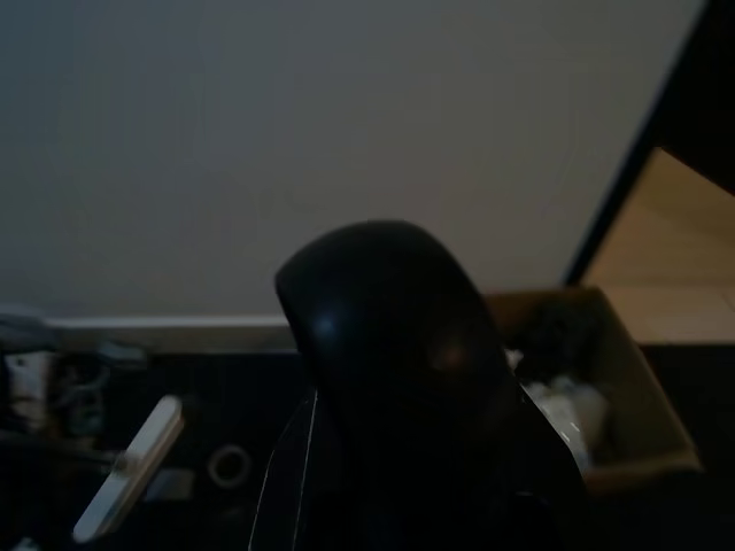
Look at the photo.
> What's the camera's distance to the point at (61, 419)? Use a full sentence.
The point at (61, 419) appears at a camera distance of 0.689 meters.
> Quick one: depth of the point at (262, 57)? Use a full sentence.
By my estimate, the point at (262, 57) is 0.416 meters from the camera.
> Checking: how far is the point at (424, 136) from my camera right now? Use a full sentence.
The range from the camera to the point at (424, 136) is 0.480 meters.
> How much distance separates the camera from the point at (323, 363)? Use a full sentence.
The depth of the point at (323, 363) is 0.068 meters.
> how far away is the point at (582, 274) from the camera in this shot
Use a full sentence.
The image puts the point at (582, 274) at a depth of 0.659 meters.
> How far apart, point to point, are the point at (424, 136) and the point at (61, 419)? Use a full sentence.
The point at (424, 136) and the point at (61, 419) are 0.657 meters apart.
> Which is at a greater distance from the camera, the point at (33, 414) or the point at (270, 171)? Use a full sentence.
Seen from the camera, of the point at (33, 414) and the point at (270, 171) the further one is the point at (33, 414).
